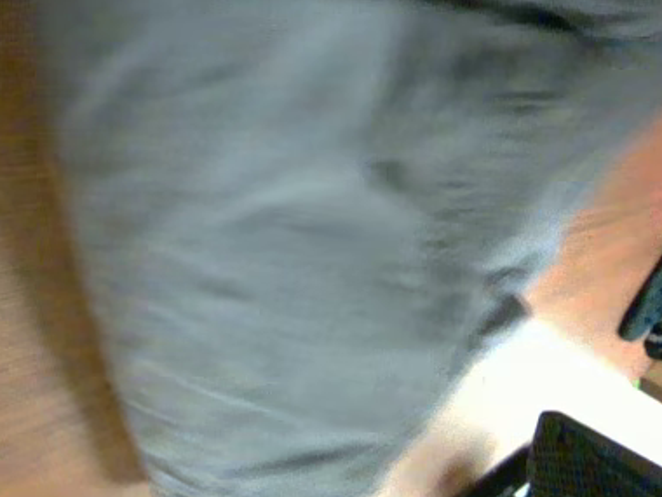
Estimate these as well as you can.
distance from camera to point x=77, y=163	14 centimeters
point-to-point distance point x=493, y=368–point x=283, y=381	31 centimeters
point x=89, y=197 observed depth	15 centimeters
point x=13, y=220 depth (from camera)	15 centimeters
nearer to lens (point x=283, y=381 / point x=60, y=229)	point x=60, y=229
point x=40, y=492 z-depth	21 centimeters
point x=493, y=368 depth value	49 centimeters
